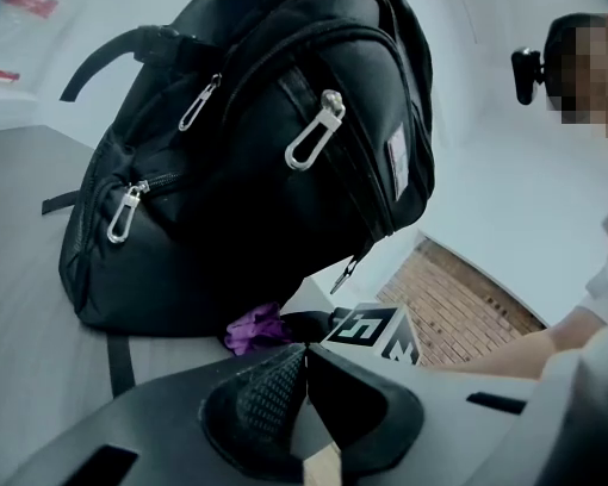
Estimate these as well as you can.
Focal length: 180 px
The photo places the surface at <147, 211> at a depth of 10.4cm.
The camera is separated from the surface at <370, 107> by 8.2cm.
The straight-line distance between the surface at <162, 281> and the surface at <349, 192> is 15.8cm.
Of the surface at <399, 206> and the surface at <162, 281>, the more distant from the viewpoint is the surface at <399, 206>.
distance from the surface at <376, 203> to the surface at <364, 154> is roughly 3.9cm
